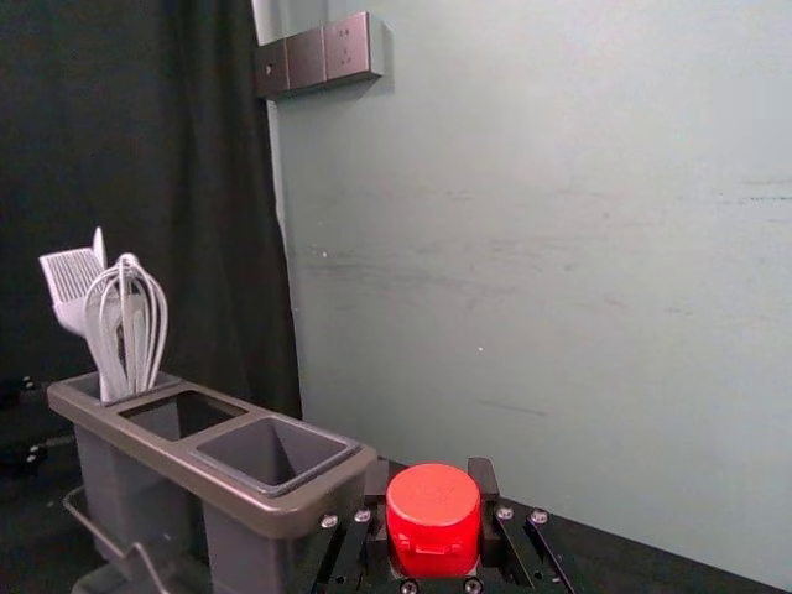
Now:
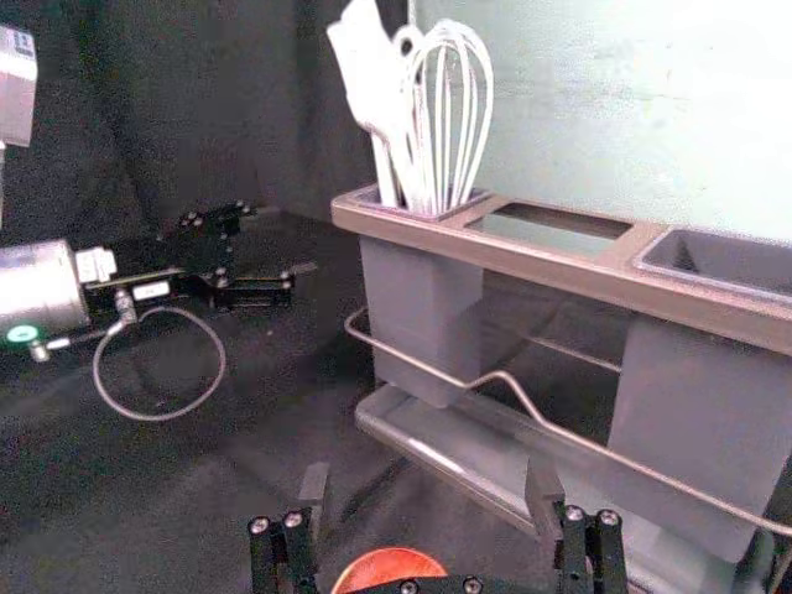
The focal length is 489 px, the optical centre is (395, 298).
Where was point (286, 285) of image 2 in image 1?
[31, 458]
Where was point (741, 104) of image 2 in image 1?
[525, 294]
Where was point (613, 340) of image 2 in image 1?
hidden
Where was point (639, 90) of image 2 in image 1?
[452, 279]
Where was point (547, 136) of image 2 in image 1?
[389, 312]
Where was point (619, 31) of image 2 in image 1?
[432, 233]
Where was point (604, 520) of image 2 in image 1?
on the gripper
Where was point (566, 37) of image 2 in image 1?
[395, 234]
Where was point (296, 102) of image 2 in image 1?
[166, 276]
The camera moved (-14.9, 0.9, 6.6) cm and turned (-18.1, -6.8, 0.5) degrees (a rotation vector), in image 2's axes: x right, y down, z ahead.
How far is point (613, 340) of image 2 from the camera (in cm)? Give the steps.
Match in image 1: hidden, so can't triangulate
Depth ~ 42.2 cm
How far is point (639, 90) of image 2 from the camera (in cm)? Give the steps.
Match in image 1: (452, 279)
Lens distortion: small
Without the rotation = (452, 279) rotated by (18.1, 6.8, -0.5) degrees = (517, 114)
Parallax in x = 517 - 639 = -122 px
Pixels from centre = 517 - 395 = 122 px
Depth = (focal length * move right - pixels from centre * move ahead) / parallax = (489 * (-14.9) - 122 * 6.6) / (-122) = (-7286.1 - 805.2) / (-122) = -8091.3 / (-122) = 66.3 cm
